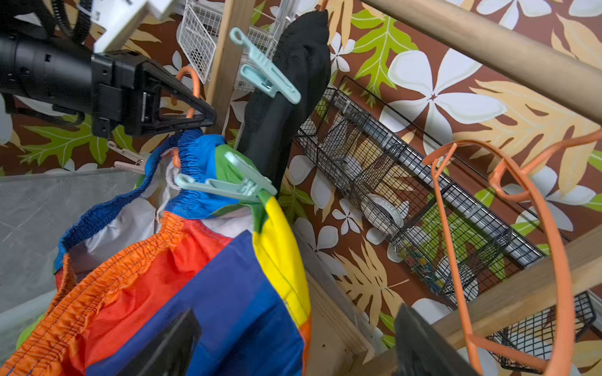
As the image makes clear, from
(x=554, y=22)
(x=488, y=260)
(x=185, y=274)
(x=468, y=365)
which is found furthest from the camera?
(x=488, y=260)

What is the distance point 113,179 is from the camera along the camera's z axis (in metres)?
0.58

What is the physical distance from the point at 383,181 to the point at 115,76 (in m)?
0.53

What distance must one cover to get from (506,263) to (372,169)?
30.3cm

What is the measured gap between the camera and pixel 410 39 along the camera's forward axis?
500 mm

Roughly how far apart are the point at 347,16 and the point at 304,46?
0.42 m

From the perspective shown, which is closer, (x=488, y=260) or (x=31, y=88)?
(x=31, y=88)

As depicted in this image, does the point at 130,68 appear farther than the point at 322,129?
No

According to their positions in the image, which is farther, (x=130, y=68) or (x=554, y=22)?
(x=554, y=22)

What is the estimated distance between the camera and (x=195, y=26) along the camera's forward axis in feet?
1.62

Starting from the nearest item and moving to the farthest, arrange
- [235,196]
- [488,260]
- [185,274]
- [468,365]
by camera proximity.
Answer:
1. [468,365]
2. [235,196]
3. [185,274]
4. [488,260]

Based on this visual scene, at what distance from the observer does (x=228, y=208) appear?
201mm

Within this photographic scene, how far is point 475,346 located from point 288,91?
24.6 centimetres

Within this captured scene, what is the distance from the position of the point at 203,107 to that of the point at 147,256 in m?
0.15

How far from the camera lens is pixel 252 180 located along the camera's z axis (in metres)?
0.18

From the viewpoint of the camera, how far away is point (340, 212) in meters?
0.68

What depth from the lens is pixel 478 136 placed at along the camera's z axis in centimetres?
45.1

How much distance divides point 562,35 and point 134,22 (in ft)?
1.85

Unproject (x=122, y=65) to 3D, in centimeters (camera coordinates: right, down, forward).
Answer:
(-14.6, -9.4, 18.5)

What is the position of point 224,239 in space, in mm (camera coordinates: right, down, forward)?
(-68, 43, 203)

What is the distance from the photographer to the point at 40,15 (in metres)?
0.18

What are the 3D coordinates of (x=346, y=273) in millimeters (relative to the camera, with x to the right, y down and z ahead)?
(134, 236, 695)

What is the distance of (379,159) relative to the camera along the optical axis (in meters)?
0.58
